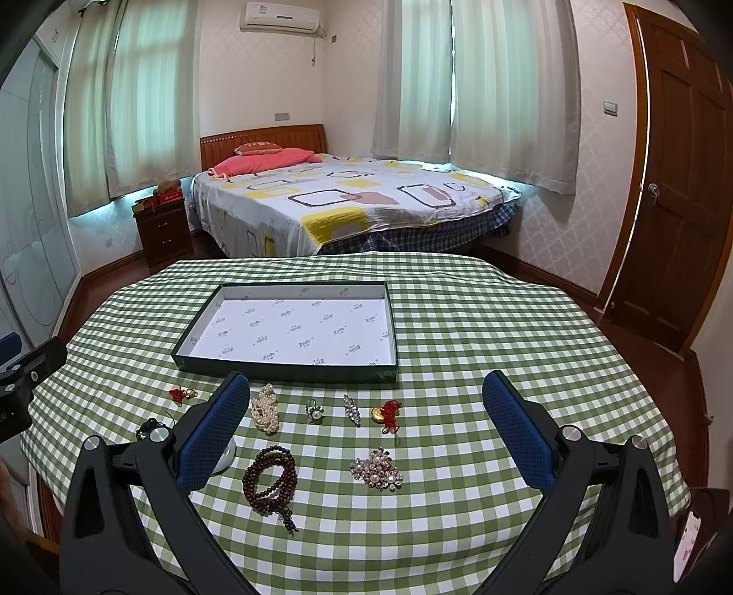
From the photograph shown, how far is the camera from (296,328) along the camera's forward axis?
1.499 feet

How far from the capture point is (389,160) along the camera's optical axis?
217.2 cm

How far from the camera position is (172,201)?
1.759 m

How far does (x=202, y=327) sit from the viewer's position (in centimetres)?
43.6

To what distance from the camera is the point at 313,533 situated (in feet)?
0.623

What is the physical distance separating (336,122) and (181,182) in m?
1.683

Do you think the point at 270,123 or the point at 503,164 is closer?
the point at 503,164

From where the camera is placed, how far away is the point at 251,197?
1.046m

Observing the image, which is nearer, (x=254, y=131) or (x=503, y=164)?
(x=503, y=164)

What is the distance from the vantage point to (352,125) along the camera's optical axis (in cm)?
243.8

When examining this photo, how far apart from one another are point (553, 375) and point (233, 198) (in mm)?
1377

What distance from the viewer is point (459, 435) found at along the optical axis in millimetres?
289

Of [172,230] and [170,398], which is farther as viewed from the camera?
[172,230]

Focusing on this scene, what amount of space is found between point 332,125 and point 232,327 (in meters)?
2.885

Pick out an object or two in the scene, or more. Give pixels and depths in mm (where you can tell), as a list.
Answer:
- pearl-and-rhinestone brooch [377,469]: 248 mm
- slim rhinestone clip [352,410]: 316 mm
- pearl ring [315,411]
- brown door [683,183]

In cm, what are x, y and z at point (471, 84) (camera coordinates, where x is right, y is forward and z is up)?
(68.4, 136.7, 137.5)

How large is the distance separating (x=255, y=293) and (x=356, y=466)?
384 mm

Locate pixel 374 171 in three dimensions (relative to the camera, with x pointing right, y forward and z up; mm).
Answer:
(50, 1636, 764)
